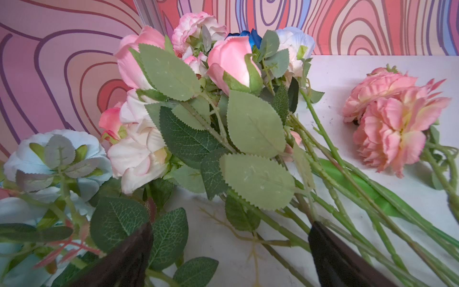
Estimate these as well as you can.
Q1. Distance from the end of the fingers to the green stem at pixel (297, 241), please. Report lengths in millimetres. A rough figure will do.
A1. 84

